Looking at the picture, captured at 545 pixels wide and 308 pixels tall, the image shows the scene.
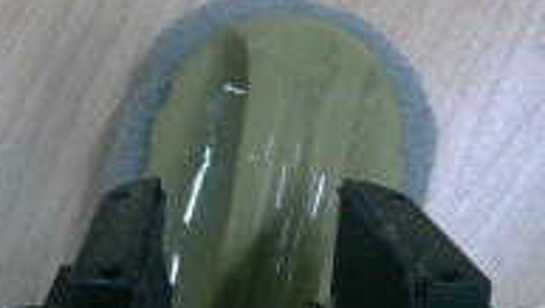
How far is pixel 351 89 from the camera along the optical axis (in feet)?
0.468

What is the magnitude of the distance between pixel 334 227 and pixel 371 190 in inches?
1.04

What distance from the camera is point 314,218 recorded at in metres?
0.132

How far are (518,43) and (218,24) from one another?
0.287 feet

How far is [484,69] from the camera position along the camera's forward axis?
0.621 ft

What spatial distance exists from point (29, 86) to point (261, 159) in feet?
0.267

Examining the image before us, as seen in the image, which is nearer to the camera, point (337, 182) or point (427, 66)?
point (337, 182)

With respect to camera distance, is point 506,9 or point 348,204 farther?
point 506,9

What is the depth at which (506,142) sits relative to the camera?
18.6 cm

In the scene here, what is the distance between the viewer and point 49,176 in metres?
0.169

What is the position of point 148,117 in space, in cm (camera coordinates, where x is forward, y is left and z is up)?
(17.1, 3.5, 1.0)

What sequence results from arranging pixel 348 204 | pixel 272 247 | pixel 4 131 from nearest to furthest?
pixel 348 204
pixel 272 247
pixel 4 131

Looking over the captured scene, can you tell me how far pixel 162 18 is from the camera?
181 millimetres

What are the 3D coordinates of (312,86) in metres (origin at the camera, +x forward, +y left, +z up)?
(0.139, -0.008, 0.015)

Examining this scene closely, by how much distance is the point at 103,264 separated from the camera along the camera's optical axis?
7.7 cm

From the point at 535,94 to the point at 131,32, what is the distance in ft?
0.388

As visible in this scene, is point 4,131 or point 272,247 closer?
point 272,247

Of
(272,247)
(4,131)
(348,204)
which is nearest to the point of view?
(348,204)

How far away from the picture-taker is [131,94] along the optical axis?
6.90 inches

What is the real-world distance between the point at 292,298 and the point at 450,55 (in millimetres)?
98

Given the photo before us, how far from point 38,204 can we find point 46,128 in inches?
0.87

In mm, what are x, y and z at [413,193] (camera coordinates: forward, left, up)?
(172, -38, -11)

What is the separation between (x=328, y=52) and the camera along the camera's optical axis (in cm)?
14.4
